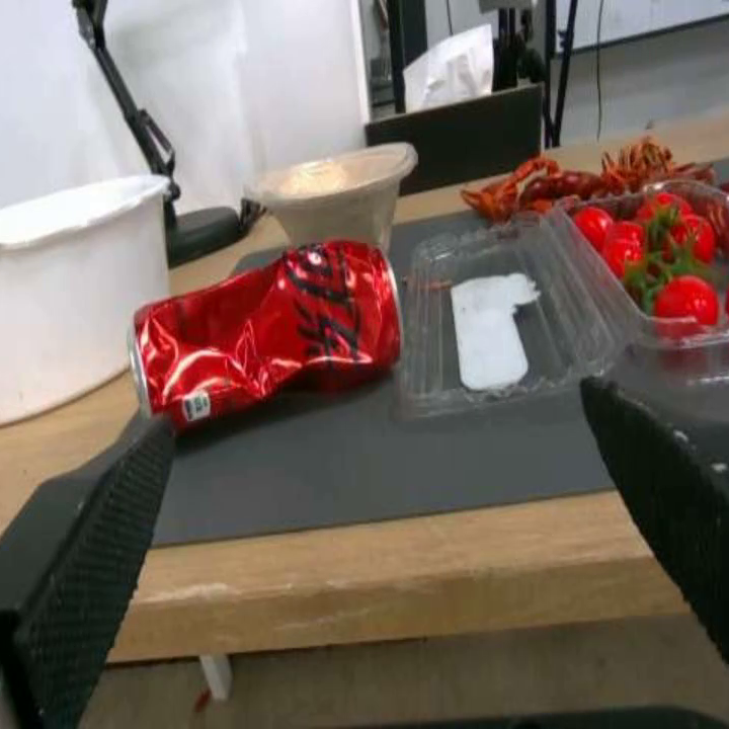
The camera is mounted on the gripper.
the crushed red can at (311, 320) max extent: 136 mm
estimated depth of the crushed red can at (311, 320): 259 mm
